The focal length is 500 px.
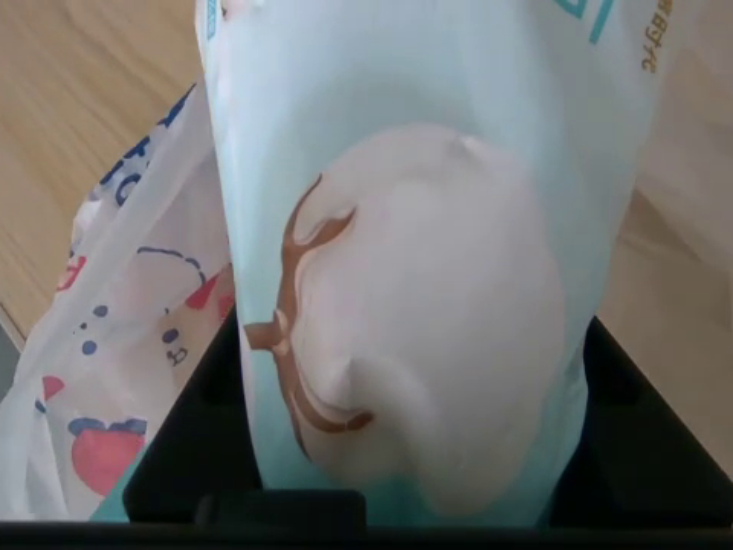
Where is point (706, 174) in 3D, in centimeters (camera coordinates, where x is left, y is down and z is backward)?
(-14.9, -4.4, -21.6)

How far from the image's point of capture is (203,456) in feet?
0.235

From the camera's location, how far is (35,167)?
26.9 cm

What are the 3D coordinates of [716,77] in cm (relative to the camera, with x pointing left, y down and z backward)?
(-16.8, -9.5, -23.7)

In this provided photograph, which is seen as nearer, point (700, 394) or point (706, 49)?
point (700, 394)

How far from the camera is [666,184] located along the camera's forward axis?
0.712 feet

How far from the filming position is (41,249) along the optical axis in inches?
9.86

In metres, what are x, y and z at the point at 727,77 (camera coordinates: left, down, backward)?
(-0.173, -0.095, -0.237)

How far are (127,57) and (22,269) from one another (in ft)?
0.447

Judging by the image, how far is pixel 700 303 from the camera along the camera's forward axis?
194mm

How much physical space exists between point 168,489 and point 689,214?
0.223 meters

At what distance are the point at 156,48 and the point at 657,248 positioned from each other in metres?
0.285

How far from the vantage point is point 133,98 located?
277 millimetres

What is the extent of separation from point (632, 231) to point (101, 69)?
11.68 inches

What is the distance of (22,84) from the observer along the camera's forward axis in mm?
294

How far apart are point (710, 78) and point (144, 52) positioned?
303mm

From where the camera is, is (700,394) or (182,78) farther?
(182,78)

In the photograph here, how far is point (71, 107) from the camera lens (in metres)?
0.281

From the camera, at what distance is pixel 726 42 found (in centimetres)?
24.6
